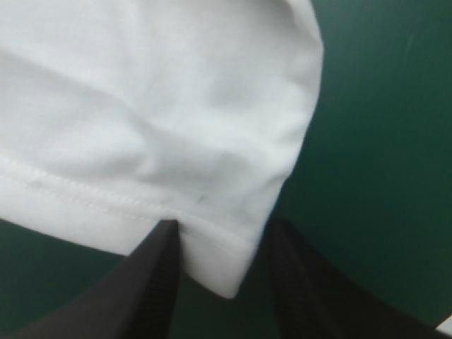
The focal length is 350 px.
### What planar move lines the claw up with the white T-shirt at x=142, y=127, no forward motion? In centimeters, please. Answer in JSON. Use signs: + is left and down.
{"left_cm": 2.6, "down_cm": -4.2}

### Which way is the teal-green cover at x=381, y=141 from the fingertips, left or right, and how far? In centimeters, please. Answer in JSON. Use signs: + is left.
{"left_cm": -4.4}

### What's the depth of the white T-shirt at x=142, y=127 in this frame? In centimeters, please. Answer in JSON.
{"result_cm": 10.5}

